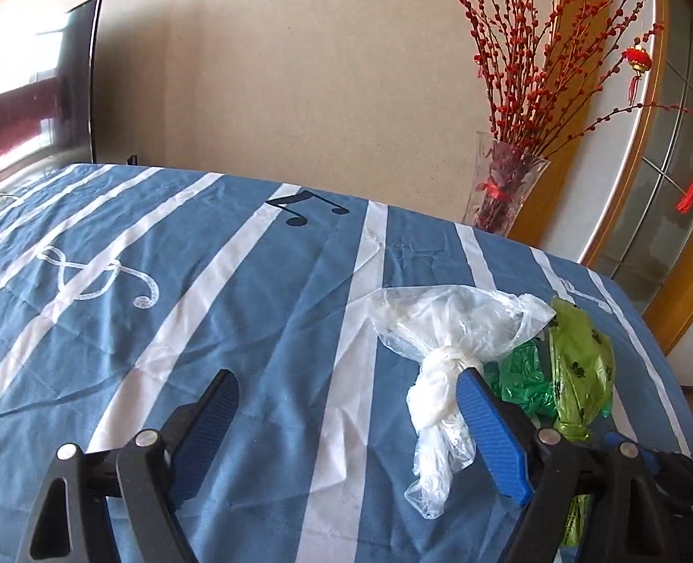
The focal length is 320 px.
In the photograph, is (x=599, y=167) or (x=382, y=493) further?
(x=599, y=167)

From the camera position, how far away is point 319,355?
20.9 centimetres

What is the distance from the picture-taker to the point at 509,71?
1.086ft

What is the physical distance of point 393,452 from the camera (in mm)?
159

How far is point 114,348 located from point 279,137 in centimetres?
72.9

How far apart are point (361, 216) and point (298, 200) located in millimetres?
88

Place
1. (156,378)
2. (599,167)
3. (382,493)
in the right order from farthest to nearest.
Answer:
(599,167) → (156,378) → (382,493)

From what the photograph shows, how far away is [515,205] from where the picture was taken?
470 mm

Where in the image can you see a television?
[39,96]

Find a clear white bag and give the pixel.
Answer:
(446,347)

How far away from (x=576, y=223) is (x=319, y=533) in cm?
100.4

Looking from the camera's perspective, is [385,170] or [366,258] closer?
[366,258]

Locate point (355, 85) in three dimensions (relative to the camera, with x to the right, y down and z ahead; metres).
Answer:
(0.021, -0.478, 0.661)

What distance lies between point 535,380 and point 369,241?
0.225 metres

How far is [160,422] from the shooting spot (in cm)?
14.4

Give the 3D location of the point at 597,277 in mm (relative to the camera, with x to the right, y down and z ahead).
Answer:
(436, -11, 418)

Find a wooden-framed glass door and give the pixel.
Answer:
[658,199]

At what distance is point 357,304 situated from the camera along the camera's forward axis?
0.259 meters

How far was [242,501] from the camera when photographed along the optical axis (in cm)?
12.1

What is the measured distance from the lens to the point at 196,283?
24.4cm
